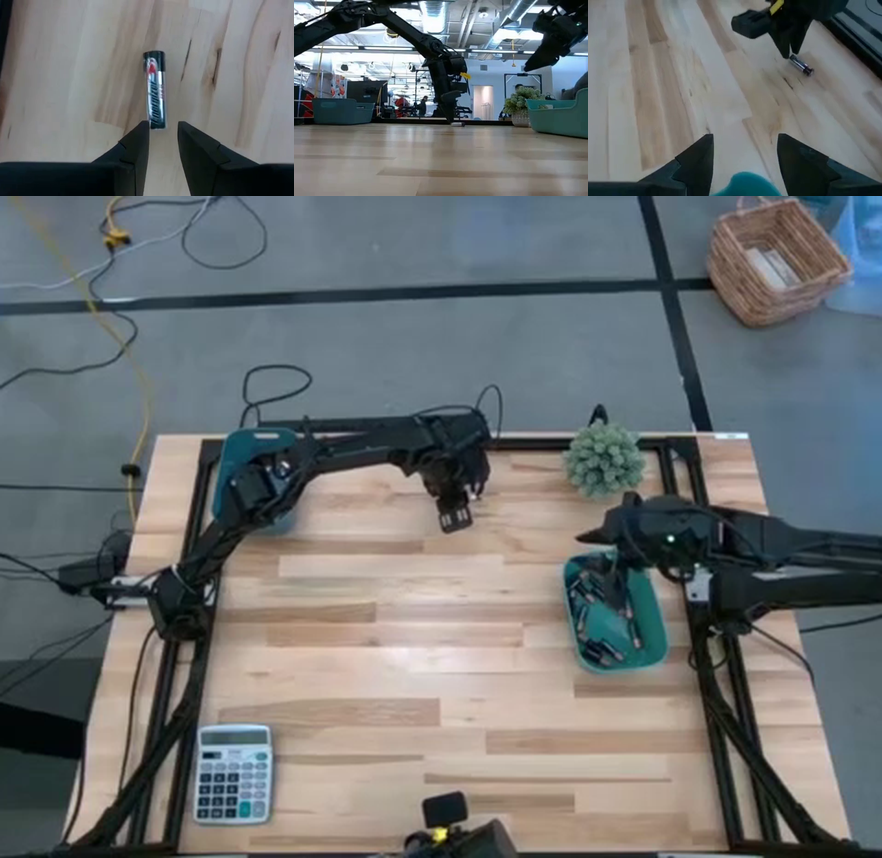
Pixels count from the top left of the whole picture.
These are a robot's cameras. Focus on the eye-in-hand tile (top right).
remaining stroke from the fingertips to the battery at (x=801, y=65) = 24.9 centimetres.
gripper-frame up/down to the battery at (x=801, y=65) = Up: 0.9 centimetres.
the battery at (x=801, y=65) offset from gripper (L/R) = Right: 12.1 centimetres.
